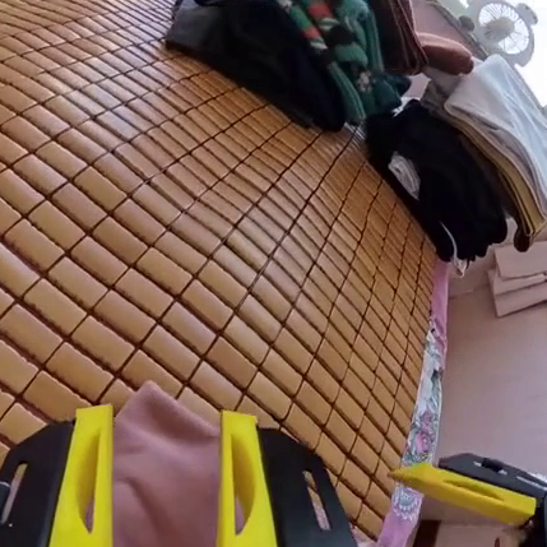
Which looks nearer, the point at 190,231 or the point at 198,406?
the point at 198,406

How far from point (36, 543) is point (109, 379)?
0.493ft

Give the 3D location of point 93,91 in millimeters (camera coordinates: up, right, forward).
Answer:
(188, -153, 309)

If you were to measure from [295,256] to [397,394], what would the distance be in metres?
0.184

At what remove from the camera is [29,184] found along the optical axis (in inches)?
8.62

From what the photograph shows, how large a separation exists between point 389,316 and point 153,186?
298mm

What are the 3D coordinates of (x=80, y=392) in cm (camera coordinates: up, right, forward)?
(-6.2, -10.8, 17.3)

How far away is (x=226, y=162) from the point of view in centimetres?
36.9

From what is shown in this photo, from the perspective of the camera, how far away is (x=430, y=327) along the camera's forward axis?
0.509 meters

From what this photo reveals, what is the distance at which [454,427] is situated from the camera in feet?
4.032

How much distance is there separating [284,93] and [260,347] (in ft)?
1.237

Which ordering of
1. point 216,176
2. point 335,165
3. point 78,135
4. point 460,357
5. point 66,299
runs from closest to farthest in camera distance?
point 66,299 → point 78,135 → point 216,176 → point 335,165 → point 460,357

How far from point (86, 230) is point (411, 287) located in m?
0.429

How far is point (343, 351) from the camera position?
341 millimetres

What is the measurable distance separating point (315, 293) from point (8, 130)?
0.979 ft

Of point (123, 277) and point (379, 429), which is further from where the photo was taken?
point (379, 429)

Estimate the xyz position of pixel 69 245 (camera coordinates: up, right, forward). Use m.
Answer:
(0.026, -0.130, 0.215)

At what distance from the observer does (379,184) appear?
605 mm

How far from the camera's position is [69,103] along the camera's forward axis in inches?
11.09

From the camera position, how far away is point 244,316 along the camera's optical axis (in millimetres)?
278

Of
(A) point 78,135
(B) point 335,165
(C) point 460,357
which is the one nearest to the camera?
(A) point 78,135

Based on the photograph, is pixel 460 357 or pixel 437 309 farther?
pixel 460 357

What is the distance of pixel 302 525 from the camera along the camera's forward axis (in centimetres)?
6.9
